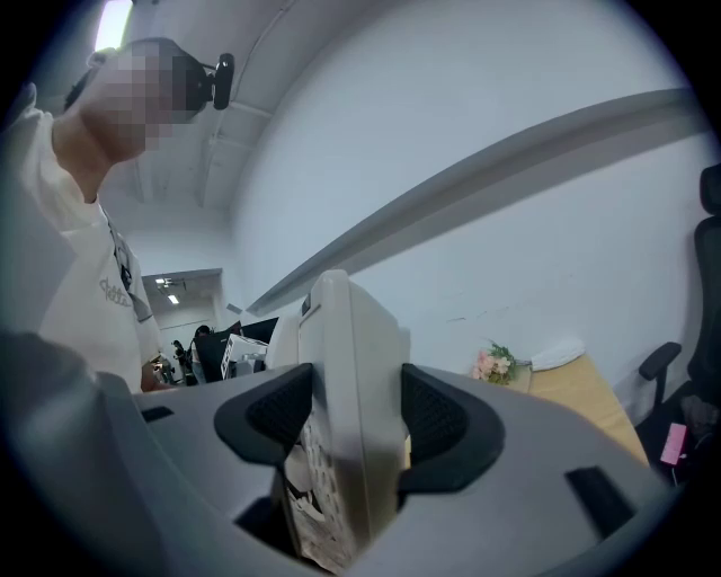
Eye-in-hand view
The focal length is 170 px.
Question: Which is more close to camera, the surface at (276, 284) or the spot at (337, 406)? Use a full sentence.
Answer: Out of the surface at (276, 284) and the spot at (337, 406), closest to the camera is the spot at (337, 406).

Question: How far is the spot at (337, 406) located from the surface at (242, 304)? Use a full sentence.
Answer: From the spot at (337, 406) to the surface at (242, 304) it is 2.73 meters.

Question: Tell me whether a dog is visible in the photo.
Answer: No, there is no dog.

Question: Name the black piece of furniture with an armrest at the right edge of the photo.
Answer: It is an office chair.

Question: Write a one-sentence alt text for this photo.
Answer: A fisheye view from a gripper with black fingers around a whitish plastic object, with a person in a white top on the left and a plain pale wall behind.

